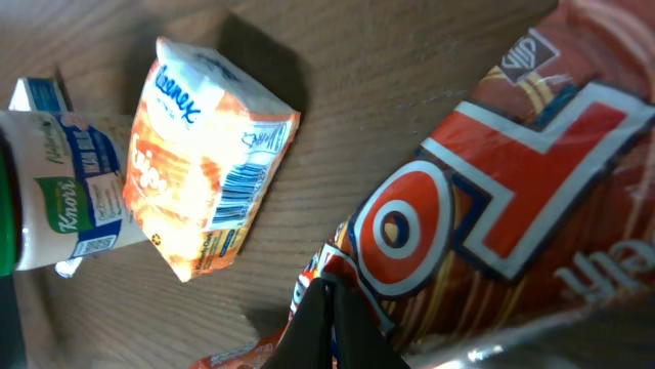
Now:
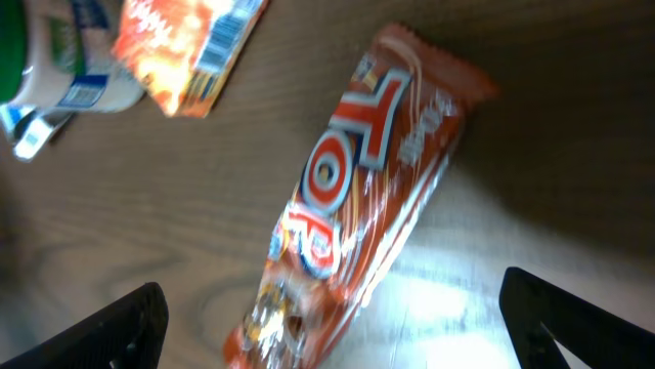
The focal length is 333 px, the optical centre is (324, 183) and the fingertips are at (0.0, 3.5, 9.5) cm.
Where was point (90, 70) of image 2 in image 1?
[98, 221]
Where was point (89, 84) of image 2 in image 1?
[100, 235]
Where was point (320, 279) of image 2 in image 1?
out of view
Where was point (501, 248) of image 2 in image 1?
out of view
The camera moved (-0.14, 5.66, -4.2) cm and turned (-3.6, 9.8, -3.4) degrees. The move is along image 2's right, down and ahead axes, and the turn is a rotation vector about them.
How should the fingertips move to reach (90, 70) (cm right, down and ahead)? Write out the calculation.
In image 1: (98, 221)
Lens distortion: small
Without the rotation = (98, 221) rotated by (3.6, -9.8, 3.4) degrees = (3, 187)
Parallax in y = 187 - 70 = 117 px
Pixels from centre = 187 - 183 = 4 px
Depth = (focal length · move down - pixels from centre · move ahead) / parallax = (333 · 5.66 - 4 · (-4.2)) / 117 = (1884.78 - (-16.8)) / 117 = 1901.58 / 117 = 16.3 cm
Right of the camera ≈ -11.6 cm
Down from the camera ≈ -5.6 cm
Offset = (right, down, depth) - fingertips = (-11.6, -5.6, 16.3) - (0.0, 3.5, 9.5) = (-11.6, -9.1, 6.8) cm
Between the fingers? no
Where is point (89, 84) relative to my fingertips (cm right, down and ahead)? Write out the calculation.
In image 1: (100, 235)
Lens distortion: small
Without the rotation = (100, 235) rotated by (3.6, -9.8, 3.4) degrees = (5, 203)
Parallax in y = 203 - 84 = 119 px
Pixels from centre = 203 - 183 = 20 px
Depth = (focal length · move down - pixels from centre · move ahead) / parallax = (333 · 5.66 - 20 · (-4.2)) / 119 = (1884.78 - (-84)) / 119 = 1968.78 / 119 = 16.5 cm
Right of the camera ≈ -11.8 cm
Down from the camera ≈ -4.9 cm
Offset = (right, down, depth) - fingertips = (-11.8, -4.9, 16.5) - (0.0, 3.5, 9.5) = (-11.8, -8.4, 7.0) cm
Between the fingers? no
